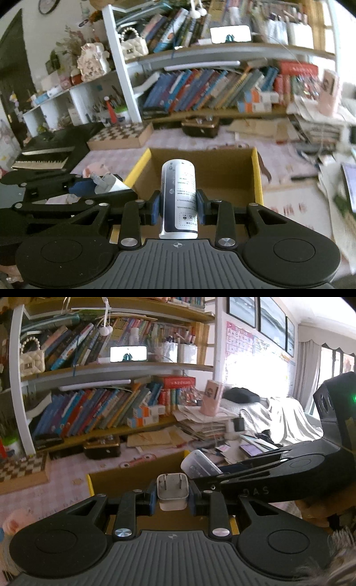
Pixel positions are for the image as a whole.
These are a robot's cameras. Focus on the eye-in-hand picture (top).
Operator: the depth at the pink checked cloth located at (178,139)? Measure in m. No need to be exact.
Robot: 0.63 m
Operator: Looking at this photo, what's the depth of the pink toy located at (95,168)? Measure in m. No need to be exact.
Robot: 0.44 m
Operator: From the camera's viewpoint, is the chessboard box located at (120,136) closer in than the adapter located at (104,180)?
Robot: No
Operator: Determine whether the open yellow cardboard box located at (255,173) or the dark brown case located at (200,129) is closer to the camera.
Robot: The open yellow cardboard box
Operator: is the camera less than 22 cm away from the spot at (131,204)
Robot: Yes
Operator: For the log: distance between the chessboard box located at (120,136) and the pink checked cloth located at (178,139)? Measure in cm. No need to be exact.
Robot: 24 cm
